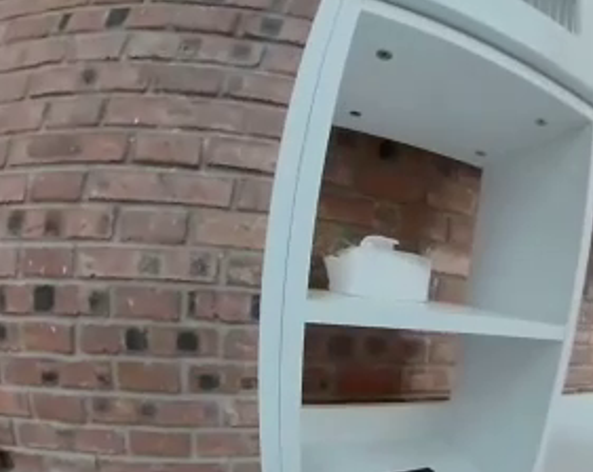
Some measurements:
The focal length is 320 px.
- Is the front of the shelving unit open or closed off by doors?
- Open, without doors
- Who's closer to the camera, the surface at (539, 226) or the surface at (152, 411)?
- The surface at (539, 226)
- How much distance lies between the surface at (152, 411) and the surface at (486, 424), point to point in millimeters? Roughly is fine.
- 545 millimetres
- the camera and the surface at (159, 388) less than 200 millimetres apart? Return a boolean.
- False
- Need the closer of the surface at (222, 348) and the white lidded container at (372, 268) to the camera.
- The white lidded container at (372, 268)
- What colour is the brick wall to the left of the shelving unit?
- The brick wall is reddish-brown with some dark patches.
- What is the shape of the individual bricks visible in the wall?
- Rectangular
